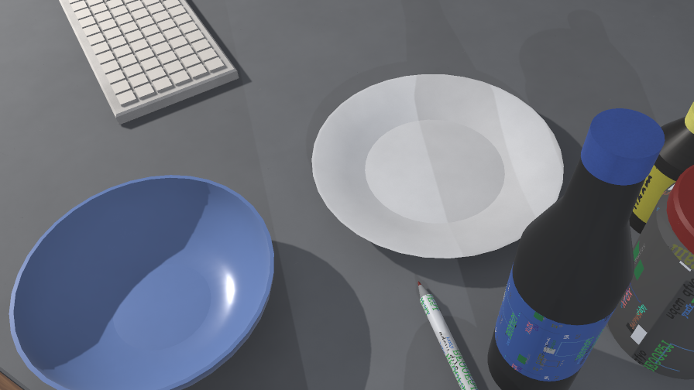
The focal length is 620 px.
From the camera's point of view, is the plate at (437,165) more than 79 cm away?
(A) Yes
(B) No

(B)

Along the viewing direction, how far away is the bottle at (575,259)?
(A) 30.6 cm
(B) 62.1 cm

(A)

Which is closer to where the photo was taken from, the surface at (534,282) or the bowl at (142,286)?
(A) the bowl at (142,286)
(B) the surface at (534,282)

(B)

